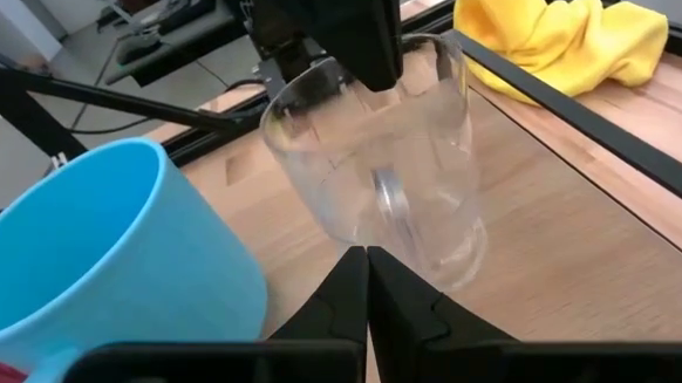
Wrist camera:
Input: Pixel x=170, y=83 — depth? Use cm.
Output: 100.0
Input: How far off is pixel x=163, y=232 from whoever took this picture? Use cm.
Output: 11.7
Input: I'd like the distance from the camera to pixel x=87, y=27. Use cm.
Output: 435.6
Input: how far apart pixel x=163, y=232 and pixel x=170, y=83
Use cm.
Output: 101.3
Input: Depth difference? pixel x=130, y=183 vs. pixel x=338, y=316. Use cm.
Output: 9.2
Input: How far off is pixel x=506, y=35 from pixel x=87, y=27? Use cm.
Output: 529.4
